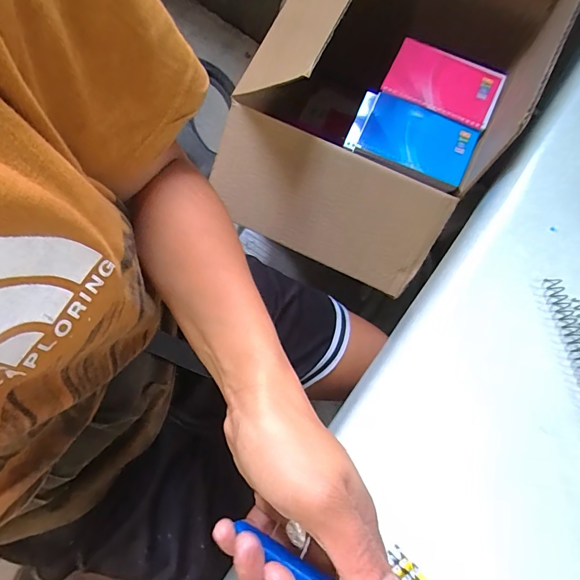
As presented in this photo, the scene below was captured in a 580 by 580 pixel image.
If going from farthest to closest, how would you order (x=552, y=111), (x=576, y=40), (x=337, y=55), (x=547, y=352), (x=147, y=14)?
1. (x=337, y=55)
2. (x=576, y=40)
3. (x=552, y=111)
4. (x=547, y=352)
5. (x=147, y=14)

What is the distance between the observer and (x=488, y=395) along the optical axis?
12.58 inches

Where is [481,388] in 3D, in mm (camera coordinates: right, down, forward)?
(162, 83, 323)

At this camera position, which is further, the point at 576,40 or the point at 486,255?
the point at 576,40

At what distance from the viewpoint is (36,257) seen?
6.67 inches

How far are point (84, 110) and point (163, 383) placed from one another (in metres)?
0.261

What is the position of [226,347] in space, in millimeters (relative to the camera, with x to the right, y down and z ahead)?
(-36, 33, 221)

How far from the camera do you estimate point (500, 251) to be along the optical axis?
1.029 feet

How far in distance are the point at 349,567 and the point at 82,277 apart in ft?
0.601

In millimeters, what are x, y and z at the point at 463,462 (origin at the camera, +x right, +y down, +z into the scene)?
(142, 142, 313)

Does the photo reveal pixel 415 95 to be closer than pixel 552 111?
No

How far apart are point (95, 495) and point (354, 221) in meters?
0.405

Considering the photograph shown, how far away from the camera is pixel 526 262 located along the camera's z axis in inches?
12.02

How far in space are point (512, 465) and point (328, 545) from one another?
0.210 meters

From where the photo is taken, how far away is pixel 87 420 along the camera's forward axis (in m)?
0.284

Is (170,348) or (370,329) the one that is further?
(370,329)

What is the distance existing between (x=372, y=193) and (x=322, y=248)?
93 mm

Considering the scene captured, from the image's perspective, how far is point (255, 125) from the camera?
0.467 meters

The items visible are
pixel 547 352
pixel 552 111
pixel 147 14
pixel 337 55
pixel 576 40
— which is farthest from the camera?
pixel 337 55

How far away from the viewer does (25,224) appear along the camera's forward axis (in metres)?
0.157

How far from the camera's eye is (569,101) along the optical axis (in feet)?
1.100

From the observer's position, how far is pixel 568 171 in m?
0.316

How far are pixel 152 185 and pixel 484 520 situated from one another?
0.349 meters
